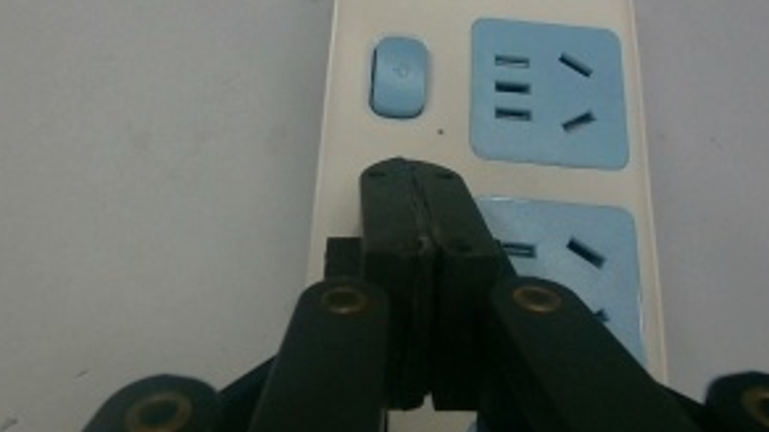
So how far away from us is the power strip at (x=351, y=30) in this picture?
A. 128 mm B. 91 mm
A
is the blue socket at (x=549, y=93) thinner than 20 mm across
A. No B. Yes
A
